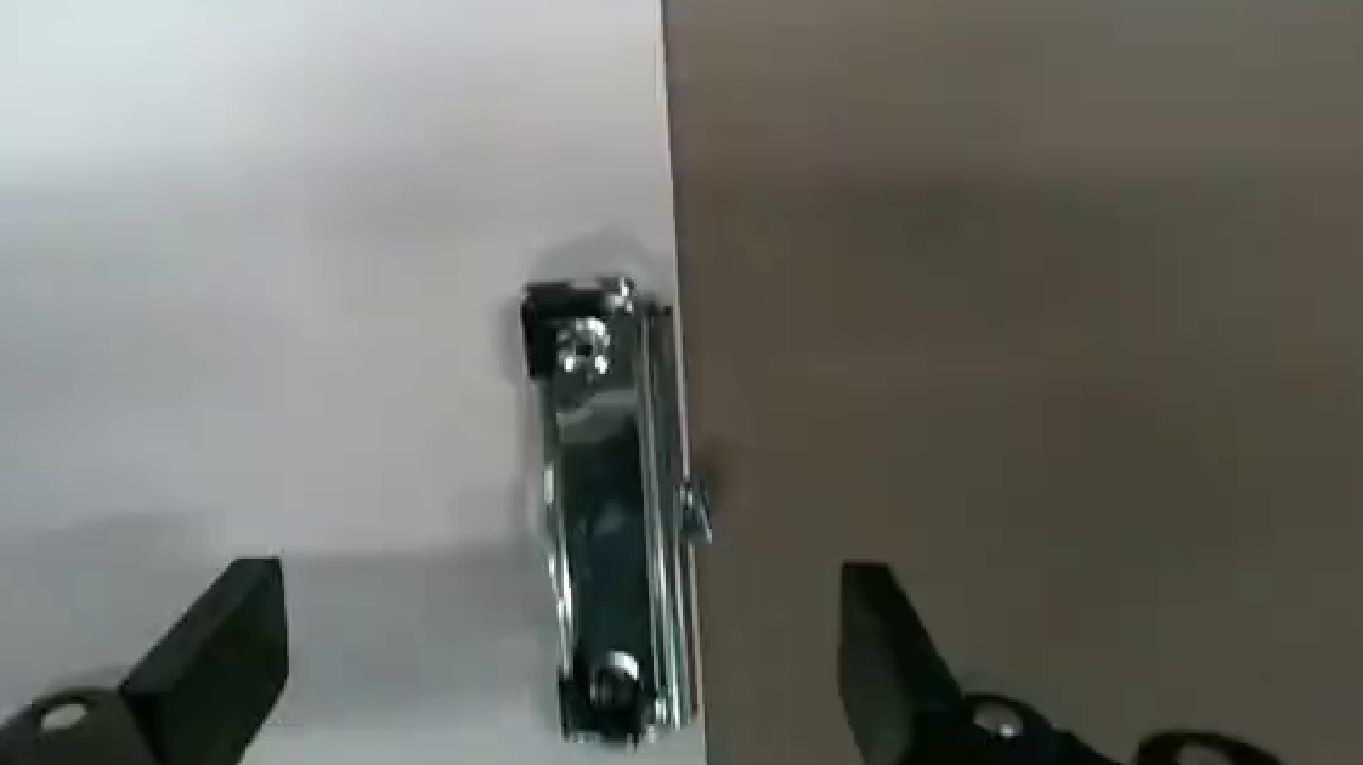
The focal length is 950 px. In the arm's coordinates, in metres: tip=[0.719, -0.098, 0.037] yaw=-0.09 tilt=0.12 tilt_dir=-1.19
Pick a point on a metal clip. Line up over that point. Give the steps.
Metal clip: pixel (628, 518)
Going straight down, the gripper lands at: (570, 507)
Gap right in the picture ≈ 0.010 m
Gap up in the picture ≈ -0.002 m
Picture right, in the arm's axes = (cos(yaw), sin(yaw)) = (cos(-0.09), sin(-0.09)) = (0.996, -0.090)
Picture up, in the arm's axes = (-sin(yaw), cos(yaw)) = (0.090, 0.996)
Move = gap right × picture right + gap up × picture up = 0.010 × (0.996, -0.090) + (-0.002) × (0.090, 0.996) = (0.010, -0.003) m
New position = tip + move = (0.719, -0.098) + (0.010, -0.003) = (0.729, -0.101) m
Length of the move = √(0.010² + (-0.003)²) = 0.010 m
Lined up before the move (within 0.02 m)? 0.010 < 0.02, so yes
